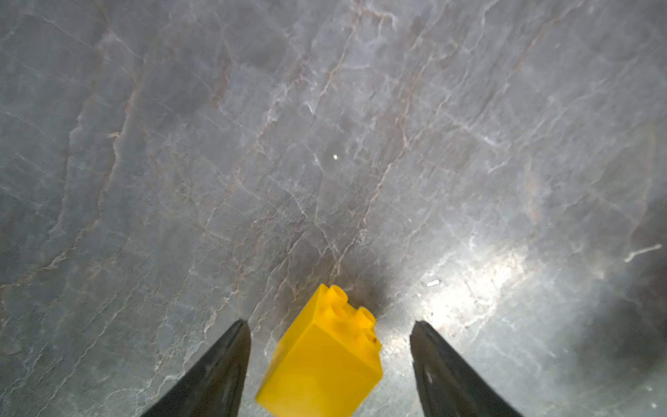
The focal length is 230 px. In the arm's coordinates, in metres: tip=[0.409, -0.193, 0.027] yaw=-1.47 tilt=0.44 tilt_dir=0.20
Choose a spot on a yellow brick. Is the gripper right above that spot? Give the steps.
Yellow brick: pixel (325, 365)
Going straight down, the gripper lands at: (331, 341)
Offset right in the picture ≈ -0.002 m
Offset up in the picture ≈ -0.001 m
Picture right, in the arm's axes = (cos(yaw), sin(yaw)) = (cos(-1.47), sin(-1.47)) = (0.101, -0.995)
Picture up, in the arm's axes = (-sin(yaw), cos(yaw)) = (0.995, 0.101)
Move = offset right · picture right + offset up · picture up = -0.002 · (0.101, -0.995) + (-0.001) · (0.995, 0.101) = (-0.001, 0.002) m
New position = tip + move = (0.409, -0.193) + (-0.001, 0.002) = (0.408, -0.191) m
Length of the move = √((-0.001)² + 0.002²) = 0.002 m
Lined up (within 0.02 m)? 0.002 < 0.02, so yes
